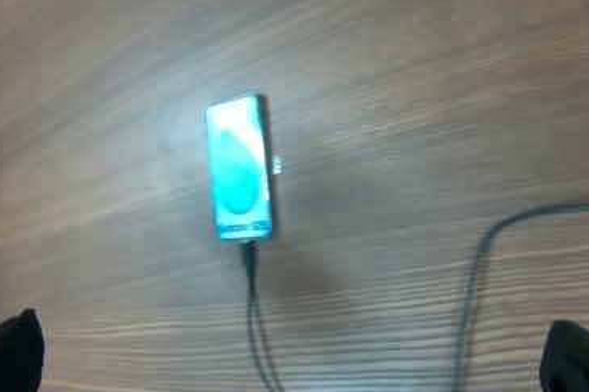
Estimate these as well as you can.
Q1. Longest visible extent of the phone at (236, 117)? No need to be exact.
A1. approximately 15 centimetres

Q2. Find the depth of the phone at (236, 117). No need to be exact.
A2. approximately 54 centimetres

